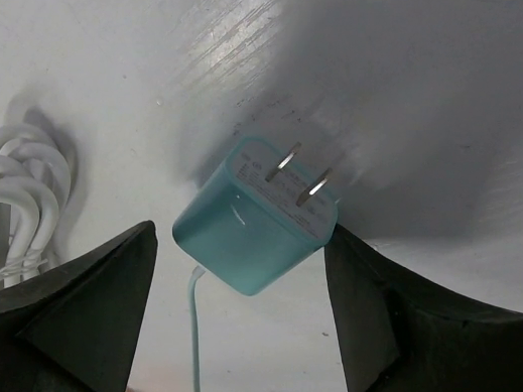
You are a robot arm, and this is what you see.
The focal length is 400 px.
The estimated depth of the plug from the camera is 12 centimeters.
